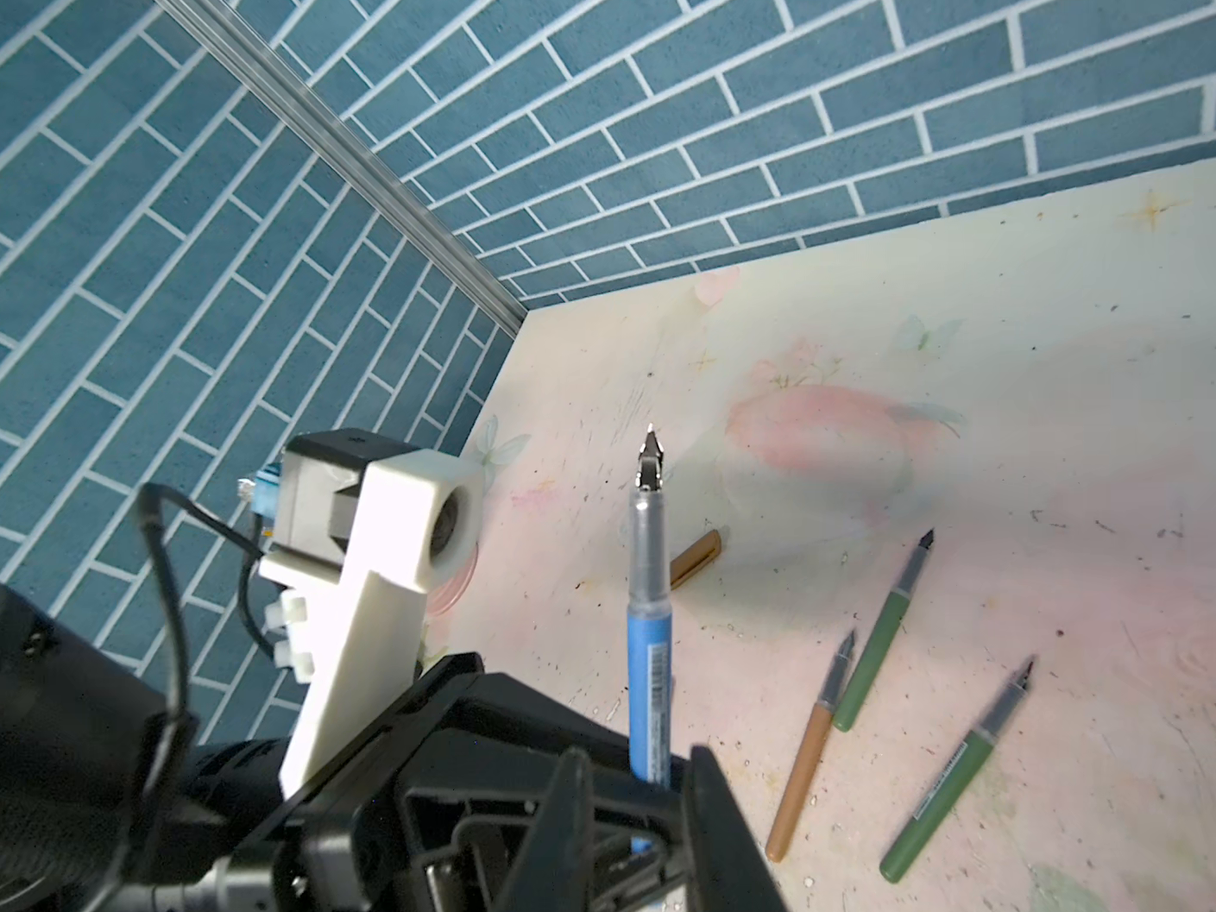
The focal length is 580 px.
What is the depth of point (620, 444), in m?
0.557
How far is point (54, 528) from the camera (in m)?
0.490
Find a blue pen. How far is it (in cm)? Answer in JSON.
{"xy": [639, 666], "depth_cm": 14.3}
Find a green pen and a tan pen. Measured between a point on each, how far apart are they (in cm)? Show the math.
Green pen: at (985, 734), depth ≈ 29.0 cm
Tan pen: at (817, 727), depth ≈ 33.2 cm
Offset in the image plane ≈ 7.1 cm
Depth offset = 33.2 - 29.0 = 4.2 cm
Distance = √(offset in the image plane² + depth offset²) = √(7.1² + 4.2²) = 8.2 cm
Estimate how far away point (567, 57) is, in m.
0.486
